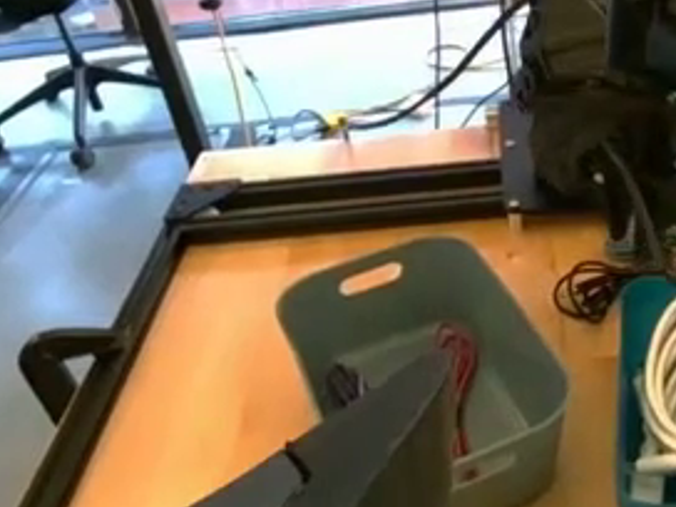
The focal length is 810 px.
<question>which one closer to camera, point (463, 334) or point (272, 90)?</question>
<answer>Point (463, 334).</answer>
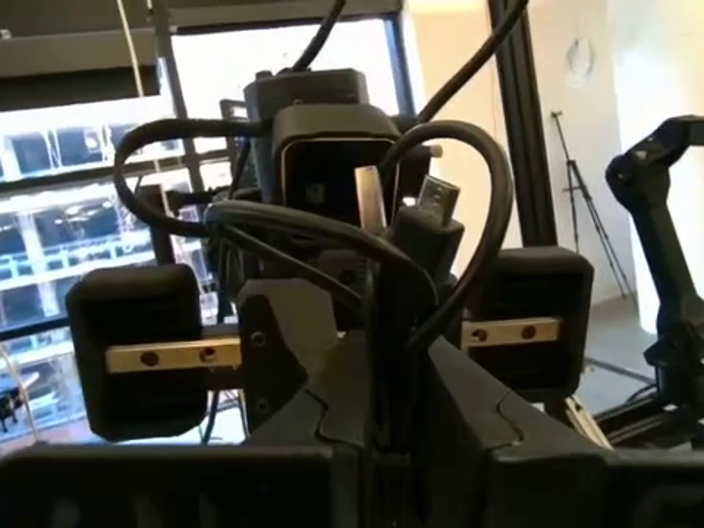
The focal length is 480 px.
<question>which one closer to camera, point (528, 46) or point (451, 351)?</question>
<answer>Point (451, 351).</answer>
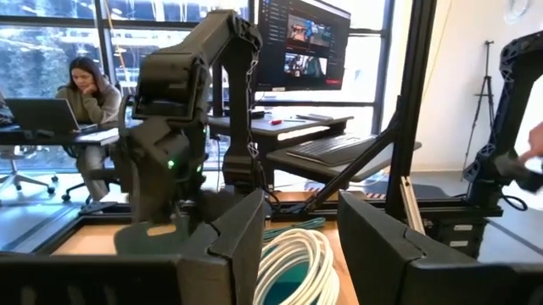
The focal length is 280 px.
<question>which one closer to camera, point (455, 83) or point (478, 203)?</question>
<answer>Point (478, 203).</answer>
